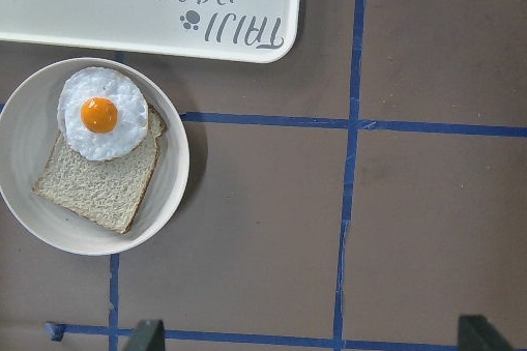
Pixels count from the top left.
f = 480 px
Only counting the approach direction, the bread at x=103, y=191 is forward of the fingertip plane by 33.1 cm.
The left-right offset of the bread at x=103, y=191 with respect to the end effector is 18.8 cm left.
